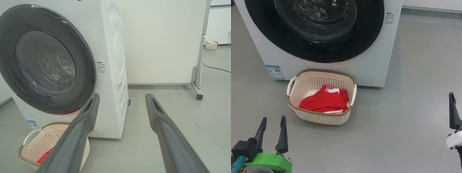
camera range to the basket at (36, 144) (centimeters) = 58.0
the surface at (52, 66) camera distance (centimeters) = 56.1
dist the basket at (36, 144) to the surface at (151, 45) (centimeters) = 100.3
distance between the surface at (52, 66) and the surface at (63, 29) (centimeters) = 20.5
